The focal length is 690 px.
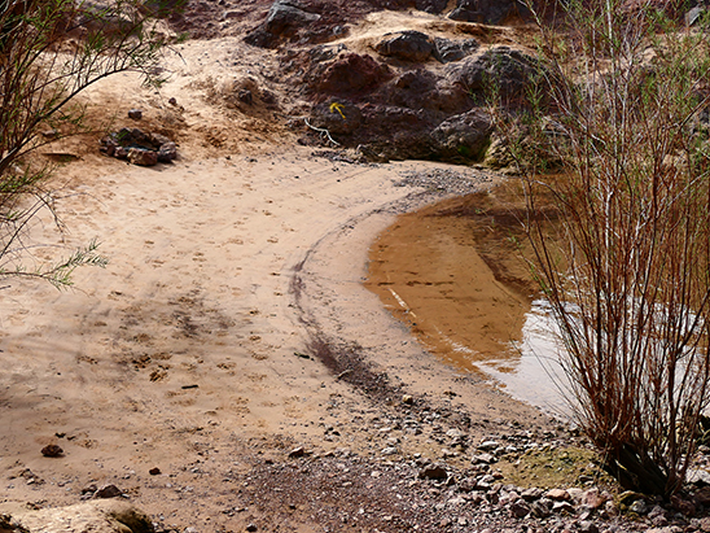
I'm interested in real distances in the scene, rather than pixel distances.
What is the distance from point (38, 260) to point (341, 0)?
14122mm

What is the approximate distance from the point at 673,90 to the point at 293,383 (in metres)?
3.49

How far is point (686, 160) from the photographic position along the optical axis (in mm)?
3259

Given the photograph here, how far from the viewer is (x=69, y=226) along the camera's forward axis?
27.1 feet

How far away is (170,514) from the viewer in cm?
347

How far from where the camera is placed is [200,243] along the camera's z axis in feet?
28.8

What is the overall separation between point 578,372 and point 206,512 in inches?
80.8

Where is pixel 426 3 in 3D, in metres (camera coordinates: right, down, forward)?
(2.03, -7.46, 19.56)

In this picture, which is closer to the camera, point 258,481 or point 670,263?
point 670,263

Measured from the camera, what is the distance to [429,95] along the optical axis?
16.4m

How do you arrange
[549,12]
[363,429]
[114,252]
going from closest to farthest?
[363,429] → [114,252] → [549,12]

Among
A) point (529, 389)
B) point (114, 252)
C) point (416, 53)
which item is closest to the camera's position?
point (529, 389)

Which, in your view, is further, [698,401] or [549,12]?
[549,12]

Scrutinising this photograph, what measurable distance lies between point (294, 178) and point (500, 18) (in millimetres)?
9383

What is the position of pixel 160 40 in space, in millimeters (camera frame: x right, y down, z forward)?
(-712, -823, 2483)

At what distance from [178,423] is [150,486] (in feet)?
2.77

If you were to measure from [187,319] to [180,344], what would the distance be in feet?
2.01

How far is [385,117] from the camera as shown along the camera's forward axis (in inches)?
635

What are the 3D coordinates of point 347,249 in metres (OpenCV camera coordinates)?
(-0.10, -0.24, 9.81)

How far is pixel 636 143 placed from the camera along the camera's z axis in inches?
124

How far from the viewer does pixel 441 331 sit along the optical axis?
7.33 m

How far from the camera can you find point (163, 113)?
43.6 feet

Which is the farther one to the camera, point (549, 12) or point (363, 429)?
point (549, 12)
